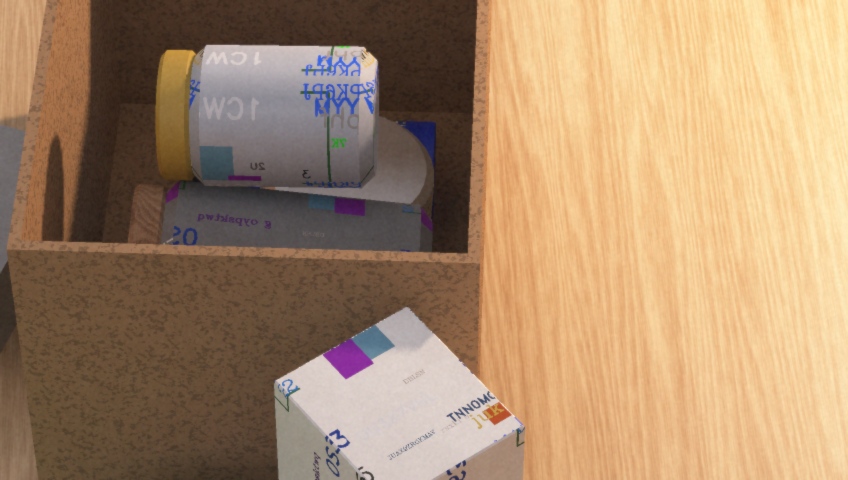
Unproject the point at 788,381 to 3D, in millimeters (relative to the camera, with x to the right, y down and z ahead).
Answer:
(180, 70, 1648)

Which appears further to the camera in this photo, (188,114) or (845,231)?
(845,231)

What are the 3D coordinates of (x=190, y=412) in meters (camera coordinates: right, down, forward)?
(-0.104, 0.077, 1.490)

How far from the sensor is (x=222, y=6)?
1713mm

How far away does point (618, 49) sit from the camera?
1.801 meters

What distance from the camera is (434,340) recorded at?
4.590 ft

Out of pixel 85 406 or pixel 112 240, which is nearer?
pixel 85 406

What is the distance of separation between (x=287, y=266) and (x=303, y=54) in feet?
0.428

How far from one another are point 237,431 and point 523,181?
0.976ft

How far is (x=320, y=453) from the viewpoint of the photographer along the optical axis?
1.379 meters

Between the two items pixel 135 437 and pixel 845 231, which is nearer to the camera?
pixel 135 437

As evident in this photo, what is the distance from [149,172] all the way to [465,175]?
0.539ft

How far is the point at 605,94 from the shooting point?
5.835 ft

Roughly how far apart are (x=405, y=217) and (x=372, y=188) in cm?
10.3

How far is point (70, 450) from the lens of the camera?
4.966ft

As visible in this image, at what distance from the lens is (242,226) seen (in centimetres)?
150.2

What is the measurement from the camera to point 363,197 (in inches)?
63.59

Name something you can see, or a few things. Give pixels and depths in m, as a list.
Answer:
- jar (268, 116): 1.488 m
